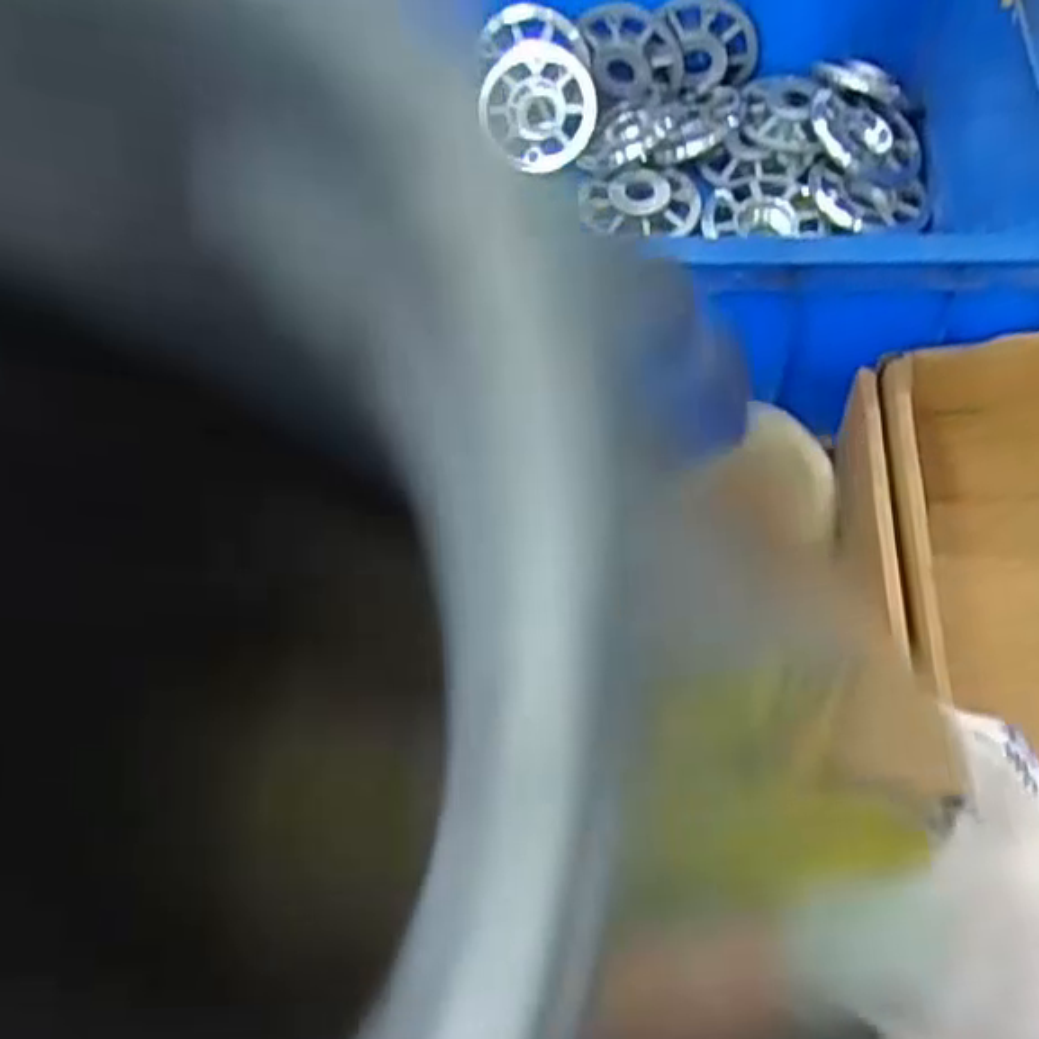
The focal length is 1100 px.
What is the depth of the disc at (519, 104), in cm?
67.5
